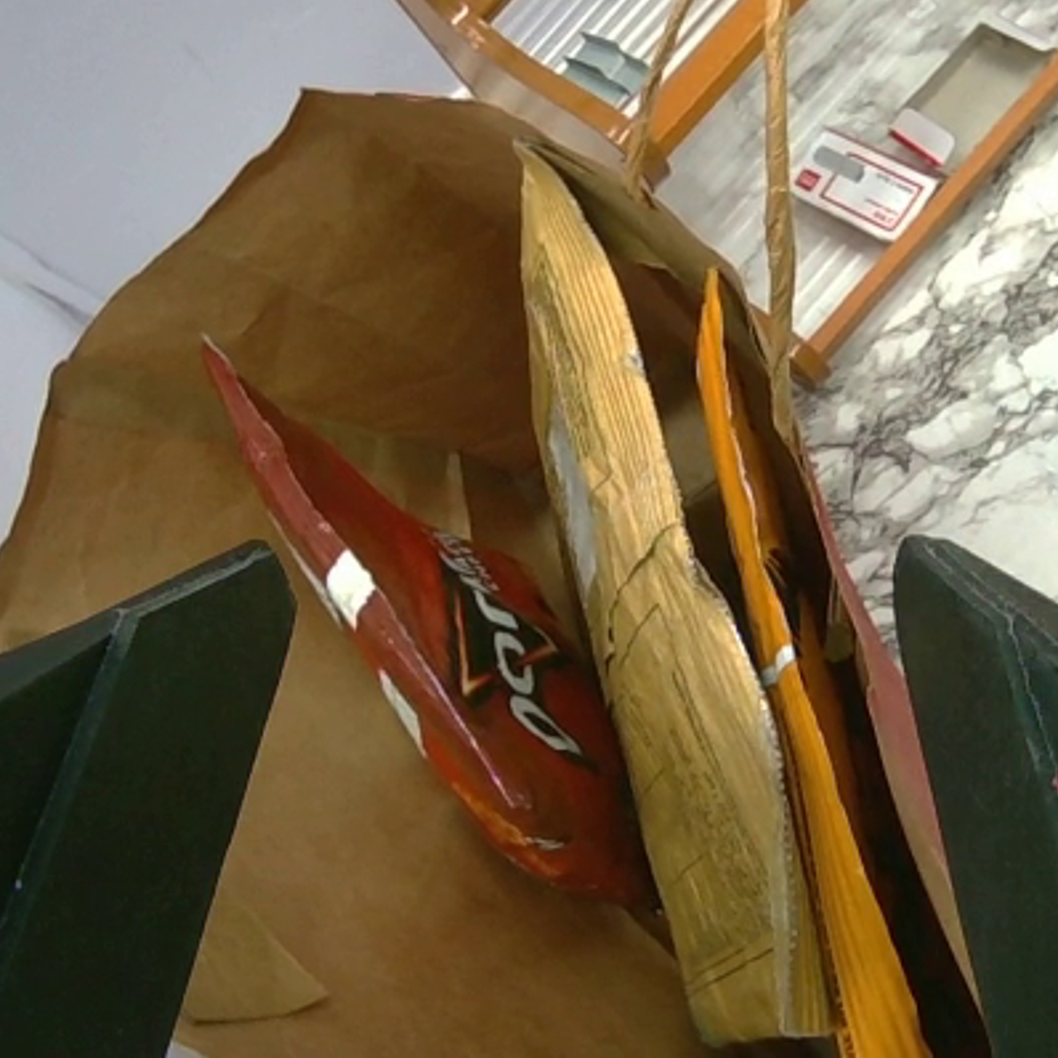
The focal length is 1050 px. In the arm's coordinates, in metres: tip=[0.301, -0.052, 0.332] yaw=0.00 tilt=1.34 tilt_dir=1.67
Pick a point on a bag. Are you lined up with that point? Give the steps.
Bag: at (349, 272)
Where the gripper would land if lowered straight down: (724, 659)
Error right in the picture ≈ -0.138 m
Error up in the picture ≈ 0.153 m
Picture right, in the arm's axes = (cos(yaw), sin(yaw)) = (cos(0.00), sin(0.00)) = (1.000, 0.000)
Picture up, in the arm's axes = (-sin(yaw), cos(yaw)) = (0.000, 1.000)
Move = error right × picture right + error up × picture up = -0.138 × (1.000, 0.000) + 0.153 × (0.000, 1.000) = (-0.138, 0.153) m
Target = tip + move = (0.301, -0.052) + (-0.138, 0.153) = (0.163, 0.101) m
Length of the move = √((-0.138)² + 0.153²) = 0.206 m
Lined up (within 0.02 m)? 0.206 ≥ 0.02, so no
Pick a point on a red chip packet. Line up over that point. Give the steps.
Red chip packet: at (450, 620)
Where the gripper would land if lowered straight down: (724, 659)
Error right in the picture ≈ -0.102 m
Error up in the picture ≈ 0.036 m
Picture right, in the arm's axes = (cos(yaw), sin(yaw)) = (cos(0.00), sin(0.00)) = (1.000, 0.000)
Picture up, in the arm's axes = (-sin(yaw), cos(yaw)) = (0.000, 1.000)
Move = error right × picture right + error up × picture up = -0.102 × (1.000, 0.000) + 0.036 × (0.000, 1.000) = (-0.102, 0.036) m
Target = tip + move = (0.301, -0.052) + (-0.102, 0.036) = (0.199, -0.016) m
Length of the move = √((-0.102)² + 0.036²) = 0.108 m
Lined up to begin with (within 0.02 m)? 0.108 ≥ 0.02, so no
